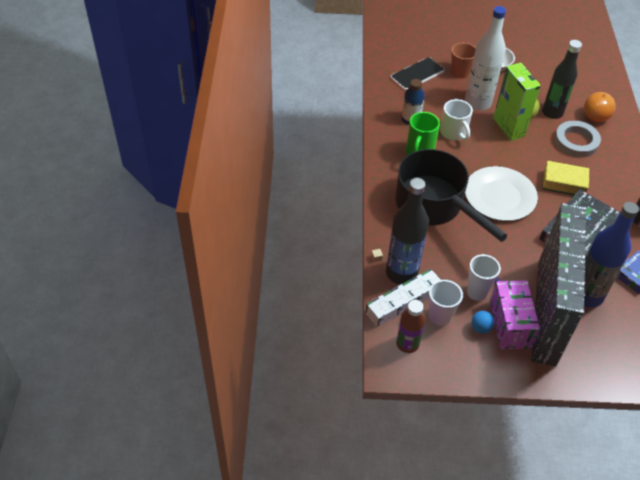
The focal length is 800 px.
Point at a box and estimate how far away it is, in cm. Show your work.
Position in the image: (400, 298)
Edges: (369, 317), (438, 278)
Size in pixels = sqrt((438 - 369)^2 + (317 - 278)^2) = 79 px
Physical size: about 18.4 cm
Depth = focal length * physical size / size in pixels = 800 * 18.4 / 79 = 186.3 cm
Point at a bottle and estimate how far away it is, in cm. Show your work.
Position in the image: (608, 256)
Edges: (591, 245), (624, 262)
Size in pixels = sqrt((624 - 591)^2 + (262 - 245)^2) = 37 px
Physical size: about 7.5 cm
Depth = focal length * physical size / size in pixels = 800 * 7.5 / 37 = 162.2 cm
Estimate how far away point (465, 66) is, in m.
2.263
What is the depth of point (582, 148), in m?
2.106
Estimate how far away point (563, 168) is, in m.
2.038
